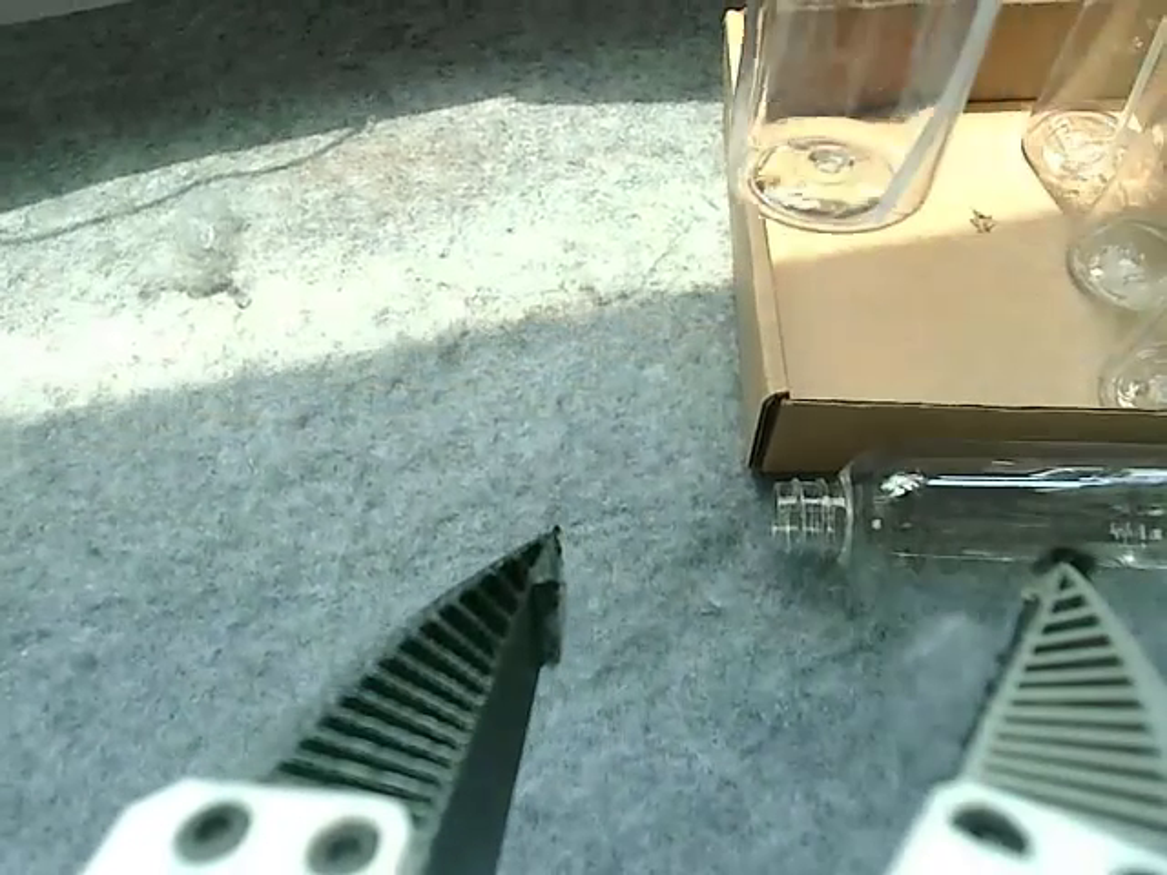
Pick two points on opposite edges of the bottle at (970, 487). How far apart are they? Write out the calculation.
True size: about 2.8 cm
Edge pixels: (969, 558), (972, 445)
Apparent size = sqrt((972 - 969)^2 + (558 - 445)^2) = 113 px
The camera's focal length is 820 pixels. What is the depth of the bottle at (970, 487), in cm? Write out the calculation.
Distance = focal length * true size / apparent size = 820 * 2.8 / 113 = 20.3 cm
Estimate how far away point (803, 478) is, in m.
0.236
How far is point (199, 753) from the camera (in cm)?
21.2
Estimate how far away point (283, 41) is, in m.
0.345
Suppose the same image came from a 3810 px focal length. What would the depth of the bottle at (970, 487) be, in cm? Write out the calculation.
Distance = focal length * true size / apparent size = 3810 * 2.8 / 113 = 94.4 cm
